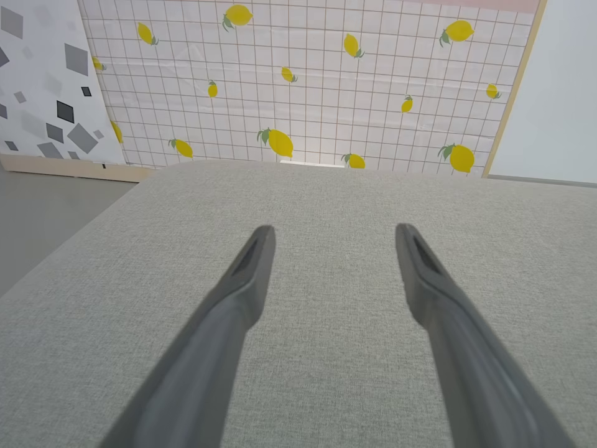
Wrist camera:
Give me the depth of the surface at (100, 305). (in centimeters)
Roughly 26.3 centimeters.

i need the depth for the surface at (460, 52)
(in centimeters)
Roughly 75.8 centimeters.

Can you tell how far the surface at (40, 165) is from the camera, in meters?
Roughly 1.193 meters.

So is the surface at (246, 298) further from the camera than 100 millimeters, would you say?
No.

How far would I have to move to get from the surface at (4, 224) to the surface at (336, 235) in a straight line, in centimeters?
Roughly 119.3 centimeters.

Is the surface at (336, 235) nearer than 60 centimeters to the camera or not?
Yes.

